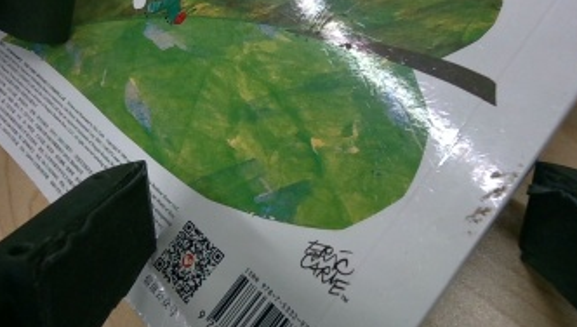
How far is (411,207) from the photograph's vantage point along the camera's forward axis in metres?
0.071

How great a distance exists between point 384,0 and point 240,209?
5.8cm

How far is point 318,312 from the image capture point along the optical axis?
71mm

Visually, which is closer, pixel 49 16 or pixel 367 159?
pixel 367 159

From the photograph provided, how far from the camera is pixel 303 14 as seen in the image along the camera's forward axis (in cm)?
9.0

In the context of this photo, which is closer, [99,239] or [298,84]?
[99,239]

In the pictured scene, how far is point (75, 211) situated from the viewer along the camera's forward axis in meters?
0.063

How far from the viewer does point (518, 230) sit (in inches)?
3.75

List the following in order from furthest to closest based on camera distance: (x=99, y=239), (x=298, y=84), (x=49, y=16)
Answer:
(x=49, y=16) → (x=298, y=84) → (x=99, y=239)

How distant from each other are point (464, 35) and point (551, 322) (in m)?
0.068

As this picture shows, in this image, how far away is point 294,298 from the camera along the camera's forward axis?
7.3cm

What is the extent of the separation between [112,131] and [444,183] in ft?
0.304

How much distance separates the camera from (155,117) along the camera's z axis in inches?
4.19

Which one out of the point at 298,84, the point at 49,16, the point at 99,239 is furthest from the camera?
the point at 49,16

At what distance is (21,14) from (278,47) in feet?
0.268

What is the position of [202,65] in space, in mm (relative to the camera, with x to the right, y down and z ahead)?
(-24, -27, 105)

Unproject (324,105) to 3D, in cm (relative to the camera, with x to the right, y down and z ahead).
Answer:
(0.8, -1.3, 8.2)

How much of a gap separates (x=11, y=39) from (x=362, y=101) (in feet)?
0.433

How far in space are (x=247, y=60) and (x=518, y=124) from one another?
6.6 cm

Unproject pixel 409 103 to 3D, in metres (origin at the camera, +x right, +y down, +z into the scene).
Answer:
(0.025, -0.012, 0.076)

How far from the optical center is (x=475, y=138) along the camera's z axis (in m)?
0.071

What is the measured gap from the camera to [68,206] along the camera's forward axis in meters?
0.065

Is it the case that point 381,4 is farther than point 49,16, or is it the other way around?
point 49,16
